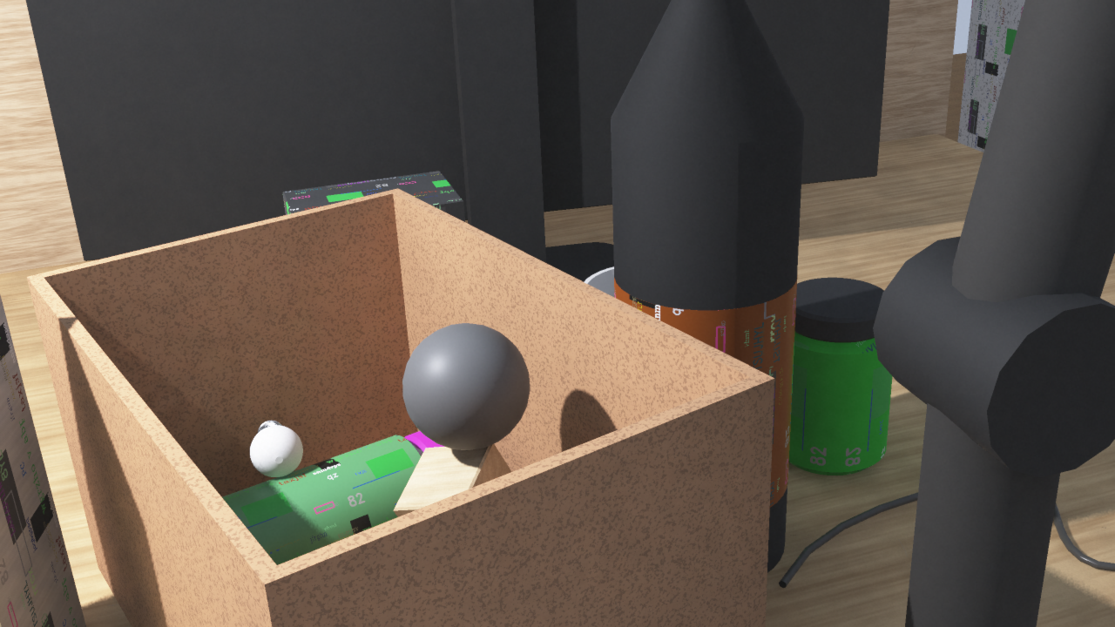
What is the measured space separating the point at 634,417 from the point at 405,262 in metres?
0.210

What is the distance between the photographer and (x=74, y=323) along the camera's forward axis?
1.668 ft

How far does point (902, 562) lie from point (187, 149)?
555mm

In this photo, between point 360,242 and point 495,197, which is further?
point 495,197

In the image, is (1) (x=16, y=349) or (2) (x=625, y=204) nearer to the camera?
(2) (x=625, y=204)

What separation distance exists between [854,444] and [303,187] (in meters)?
0.439

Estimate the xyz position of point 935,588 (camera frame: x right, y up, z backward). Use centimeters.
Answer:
(13.5, -9.8, -41.8)

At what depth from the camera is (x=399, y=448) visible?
608 millimetres

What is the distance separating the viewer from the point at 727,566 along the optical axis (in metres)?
0.455

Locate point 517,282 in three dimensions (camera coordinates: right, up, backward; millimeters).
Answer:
(-19, 15, -564)

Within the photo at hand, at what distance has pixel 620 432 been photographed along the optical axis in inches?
15.89

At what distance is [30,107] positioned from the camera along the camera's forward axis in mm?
996

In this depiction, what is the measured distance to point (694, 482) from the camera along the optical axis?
1.403 ft

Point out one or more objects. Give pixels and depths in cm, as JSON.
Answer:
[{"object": "monitor", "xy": [395, 104], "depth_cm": 85.1}, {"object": "ball", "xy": [466, 387], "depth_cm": 48.4}]

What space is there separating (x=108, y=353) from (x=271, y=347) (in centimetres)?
8.7

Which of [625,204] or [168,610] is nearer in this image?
[168,610]

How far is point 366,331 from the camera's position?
0.673m

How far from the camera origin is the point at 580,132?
0.888 metres
